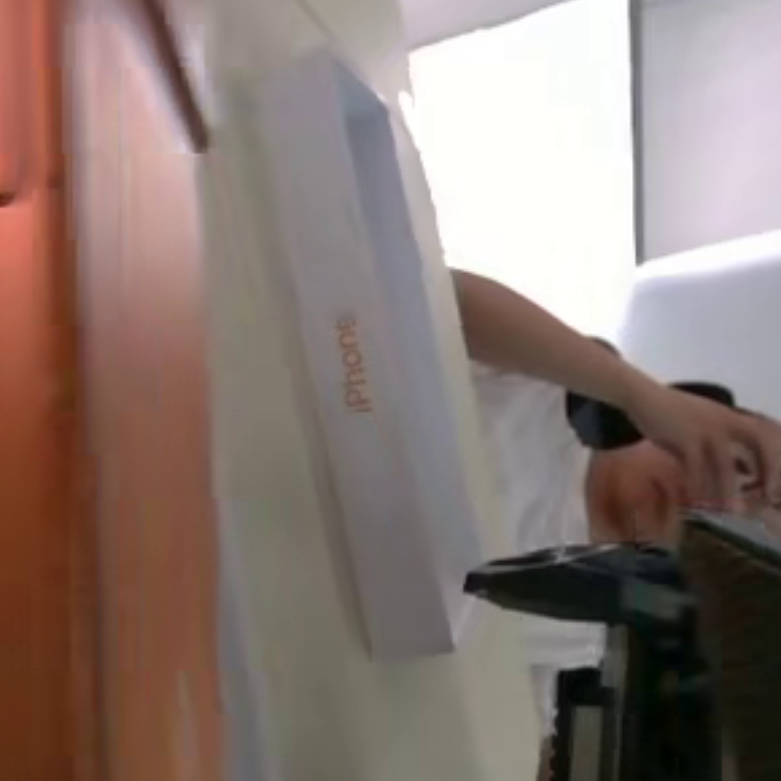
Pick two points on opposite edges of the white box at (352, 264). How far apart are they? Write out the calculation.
True size ≈ 18.9 cm
Endpoints: (307, 54), (438, 654)
Apparent size = √((438 - 307)² + (654 - 54)²) = 614 px
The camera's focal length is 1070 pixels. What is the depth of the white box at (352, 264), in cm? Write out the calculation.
Distance = focal length · true size / apparent size = 1070 · 18.9 / 614 = 32.9 cm
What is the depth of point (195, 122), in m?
0.136
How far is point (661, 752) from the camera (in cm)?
25.1
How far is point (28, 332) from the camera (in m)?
0.062
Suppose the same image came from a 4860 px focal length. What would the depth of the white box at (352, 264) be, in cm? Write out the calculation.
Distance = focal length · true size / apparent size = 4860 · 18.9 / 614 = 149.6 cm
